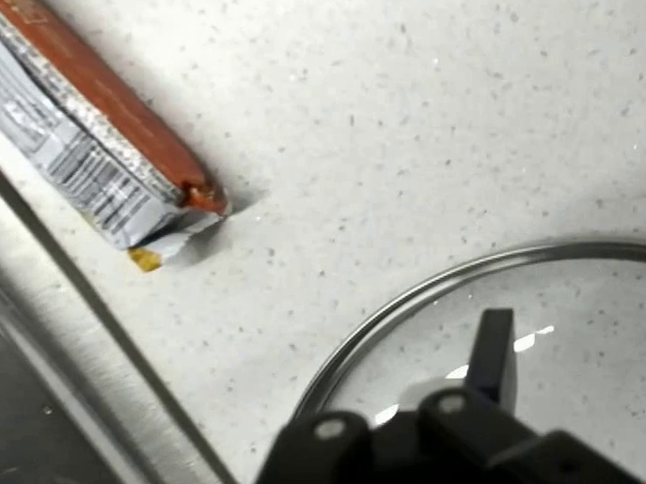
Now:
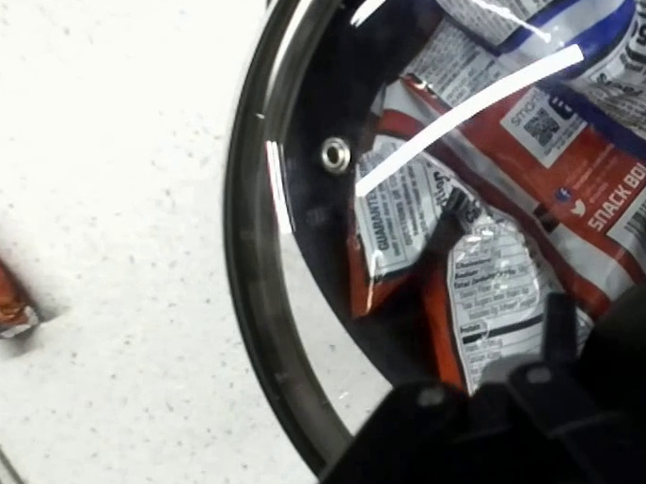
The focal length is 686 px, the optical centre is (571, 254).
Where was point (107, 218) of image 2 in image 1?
[323, 67]
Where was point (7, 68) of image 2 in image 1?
out of view
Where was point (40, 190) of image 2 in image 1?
[236, 39]
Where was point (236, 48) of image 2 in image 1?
out of view
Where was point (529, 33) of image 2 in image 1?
out of view
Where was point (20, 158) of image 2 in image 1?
out of view
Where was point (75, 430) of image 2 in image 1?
[268, 351]
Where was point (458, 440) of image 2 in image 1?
on the gripper
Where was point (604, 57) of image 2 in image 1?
out of view
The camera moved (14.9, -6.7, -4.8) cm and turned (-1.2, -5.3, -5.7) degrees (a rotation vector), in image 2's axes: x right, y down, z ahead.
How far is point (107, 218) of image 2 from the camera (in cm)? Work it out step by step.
Match in image 1: (323, 67)
Lens distortion: small
Corrected for the turn = (323, 67) rotated by (1.2, 5.3, 5.7) degrees = (411, 37)
Parallax in x = 411 - 107 = 304 px
Pixels from centre = 411 - 571 = -160 px
Depth = (focal length · move right - pixels from centre · move ahead) / parallax = (686 · 14.9 - (-160) · (-4.8)) / 304 = (10221.4 - 768) / 304 = 9453.4 / 304 = 31.1 cm
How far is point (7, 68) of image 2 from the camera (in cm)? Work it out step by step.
Match in image 1: out of view, so can't triangulate
Depth ≈ 29.6 cm
